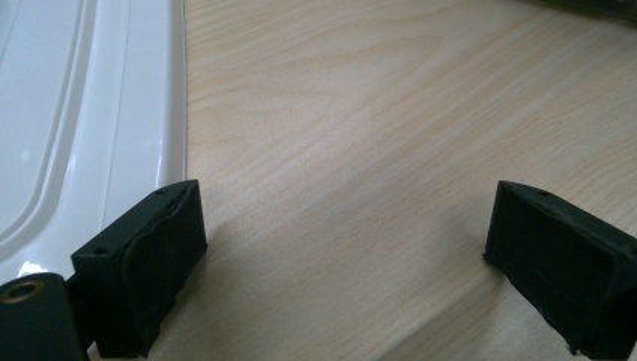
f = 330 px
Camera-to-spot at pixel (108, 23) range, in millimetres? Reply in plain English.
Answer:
Its depth is about 146 mm.
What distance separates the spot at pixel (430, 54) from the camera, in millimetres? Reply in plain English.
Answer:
142 mm from the camera.
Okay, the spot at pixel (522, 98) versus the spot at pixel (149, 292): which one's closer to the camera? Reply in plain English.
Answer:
The spot at pixel (149, 292) is nearer.
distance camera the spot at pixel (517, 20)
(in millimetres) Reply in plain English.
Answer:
It's 151 mm away.
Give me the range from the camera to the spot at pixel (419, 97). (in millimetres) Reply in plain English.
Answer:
Close to 132 mm.
